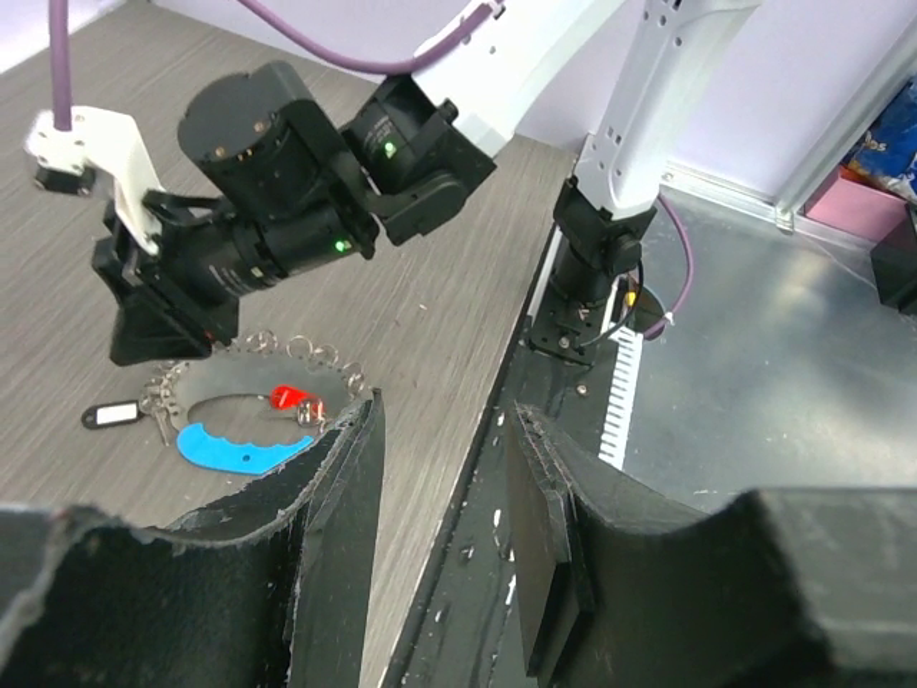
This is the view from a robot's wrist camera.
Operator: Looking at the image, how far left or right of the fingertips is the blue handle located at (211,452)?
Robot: 0.199 metres to the left
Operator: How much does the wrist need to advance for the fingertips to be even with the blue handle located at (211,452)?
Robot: 0.147 metres
